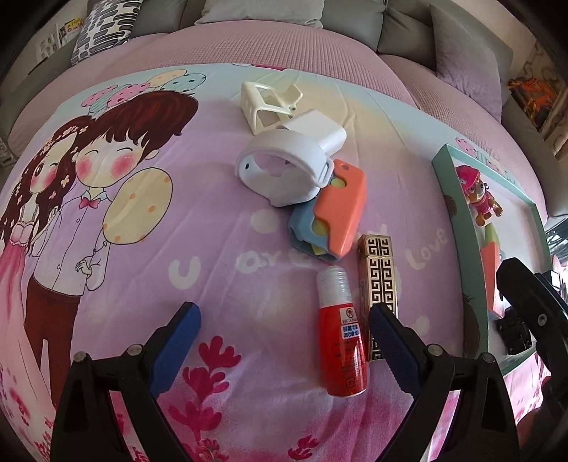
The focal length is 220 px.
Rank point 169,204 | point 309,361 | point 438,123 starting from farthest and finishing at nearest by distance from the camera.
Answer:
point 438,123
point 169,204
point 309,361

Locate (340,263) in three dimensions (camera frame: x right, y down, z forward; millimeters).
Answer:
(37, 12, 138)

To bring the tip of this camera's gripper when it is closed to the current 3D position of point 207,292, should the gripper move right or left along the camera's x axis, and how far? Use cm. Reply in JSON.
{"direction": "left", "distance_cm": 4.4}

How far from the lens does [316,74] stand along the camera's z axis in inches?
9.57

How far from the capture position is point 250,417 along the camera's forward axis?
9.4 cm

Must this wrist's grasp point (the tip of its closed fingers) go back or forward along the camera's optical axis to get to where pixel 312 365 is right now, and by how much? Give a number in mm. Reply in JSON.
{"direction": "back", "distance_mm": 19}

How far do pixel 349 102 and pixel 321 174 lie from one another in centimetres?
17.0

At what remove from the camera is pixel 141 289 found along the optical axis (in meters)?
0.11

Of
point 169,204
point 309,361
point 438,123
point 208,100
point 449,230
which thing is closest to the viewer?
point 309,361

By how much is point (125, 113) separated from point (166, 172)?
129 mm

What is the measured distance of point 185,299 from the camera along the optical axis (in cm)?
11.6

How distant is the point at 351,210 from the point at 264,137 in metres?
0.07

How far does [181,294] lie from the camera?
4.58 inches

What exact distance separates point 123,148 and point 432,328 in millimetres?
301

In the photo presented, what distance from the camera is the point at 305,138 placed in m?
0.11

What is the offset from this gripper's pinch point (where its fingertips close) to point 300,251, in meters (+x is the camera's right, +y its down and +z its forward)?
(0.011, -0.030, 0.008)

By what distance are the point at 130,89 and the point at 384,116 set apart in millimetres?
343

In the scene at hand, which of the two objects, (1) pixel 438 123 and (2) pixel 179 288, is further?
(1) pixel 438 123

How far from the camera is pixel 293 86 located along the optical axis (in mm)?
160

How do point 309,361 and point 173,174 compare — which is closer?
point 309,361

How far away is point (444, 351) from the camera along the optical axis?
0.204ft

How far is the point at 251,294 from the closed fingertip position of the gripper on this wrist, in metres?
0.02

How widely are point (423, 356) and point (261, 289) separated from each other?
92mm

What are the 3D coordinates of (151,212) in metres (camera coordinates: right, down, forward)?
(-0.094, -0.023, 0.134)

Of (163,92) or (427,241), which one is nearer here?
(427,241)

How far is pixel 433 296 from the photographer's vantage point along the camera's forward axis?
0.14 metres

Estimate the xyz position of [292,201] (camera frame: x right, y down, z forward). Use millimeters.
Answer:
(6, -27, 133)
